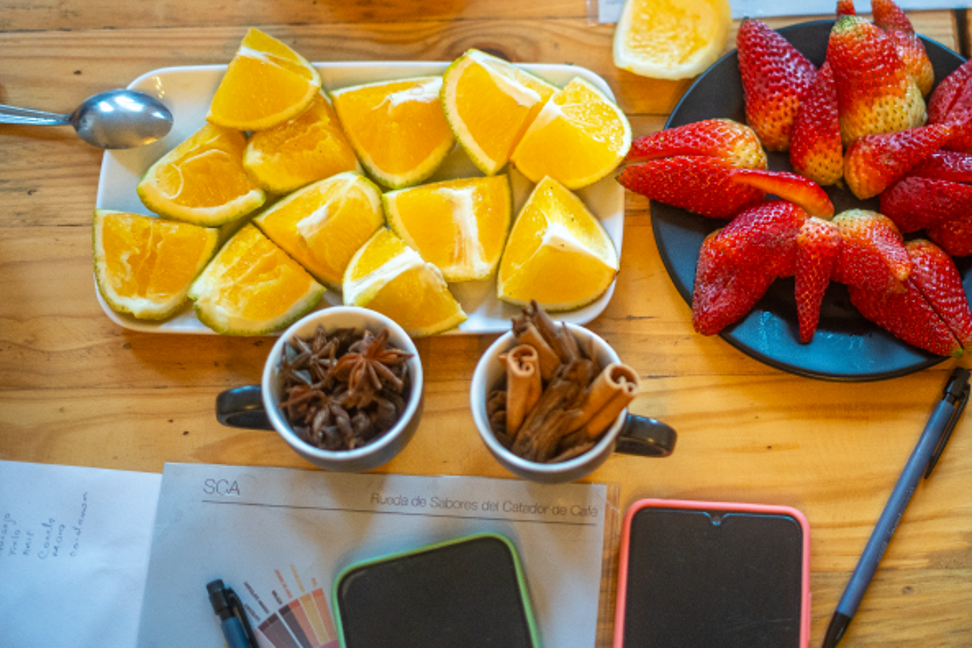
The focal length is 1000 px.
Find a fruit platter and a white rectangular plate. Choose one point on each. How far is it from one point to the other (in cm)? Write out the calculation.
Fruit platter: pixel (359, 202), depth: about 46.8 cm
White rectangular plate: pixel (338, 76), depth: about 49.8 cm
Offset across the image: about 6.6 cm
Depth offset = 49.8 - 46.8 = 3.0 cm
Distance = sqrt(offset across the image^2 + depth offset^2) = sqrt(6.6^2 + 3.0^2) = 7.2 cm
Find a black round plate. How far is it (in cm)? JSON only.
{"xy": [836, 312], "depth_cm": 46.5}
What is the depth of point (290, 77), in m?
0.483
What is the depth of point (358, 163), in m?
0.489
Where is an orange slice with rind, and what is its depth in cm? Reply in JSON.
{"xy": [253, 287], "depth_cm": 46.1}
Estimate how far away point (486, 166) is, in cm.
47.6
